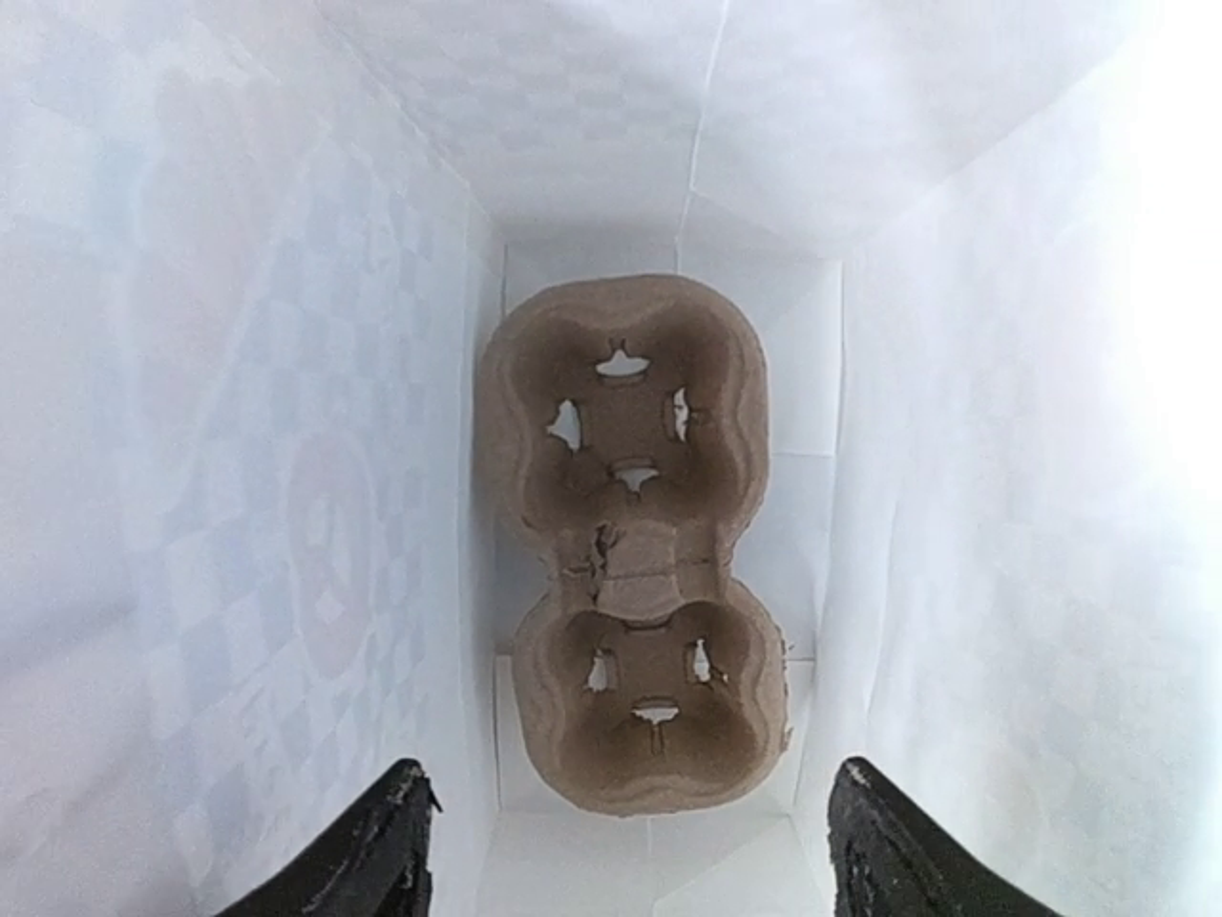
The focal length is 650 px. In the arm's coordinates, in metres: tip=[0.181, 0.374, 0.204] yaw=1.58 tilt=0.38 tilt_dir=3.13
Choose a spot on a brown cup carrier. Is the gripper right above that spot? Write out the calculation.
Brown cup carrier: at (621, 396)
Where the gripper would land: (626, 586)
Offset right in the picture ≈ -0.001 m
Offset up in the picture ≈ 0.073 m
Picture right, in the arm's axes = (cos(yaw), sin(yaw)) = (cos(1.58), sin(1.58)) = (-0.009, 1.000)
Picture up, in the arm's axes = (-sin(yaw), cos(yaw)) = (-1.000, -0.009)
Move = offset right × picture right + offset up × picture up = -0.001 × (-0.009, 1.000) + 0.073 × (-1.000, -0.009) = (-0.073, -0.002) m
Goal = tip + move = (0.181, 0.374) + (-0.073, -0.002) = (0.108, 0.372) m
Distance to move = √((-0.073)² + (-0.002)²) = 0.073 m
Lined up (within 0.02 m)? 0.073 ≥ 0.02, so no
